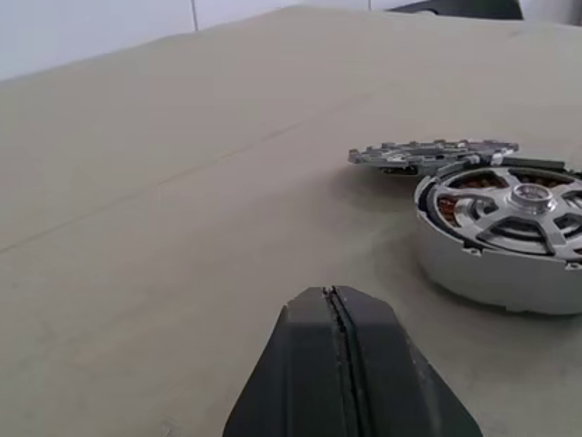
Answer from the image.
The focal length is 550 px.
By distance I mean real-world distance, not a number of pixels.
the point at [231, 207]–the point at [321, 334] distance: 23 cm.
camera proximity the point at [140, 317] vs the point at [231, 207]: The point at [140, 317].
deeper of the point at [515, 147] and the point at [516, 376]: The point at [515, 147].
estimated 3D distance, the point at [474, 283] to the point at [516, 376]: 4 cm.
